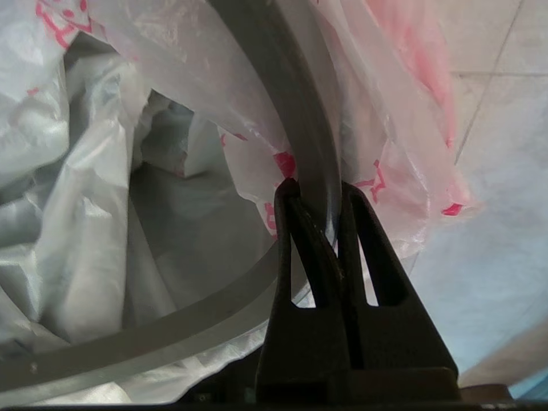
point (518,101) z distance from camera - 15.9 inches
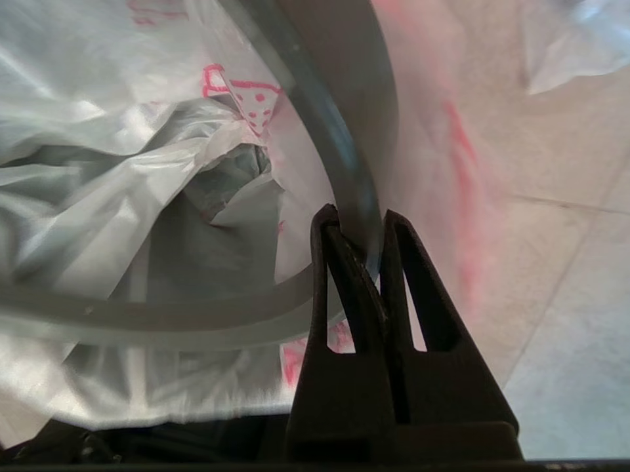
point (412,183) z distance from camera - 16.6 inches
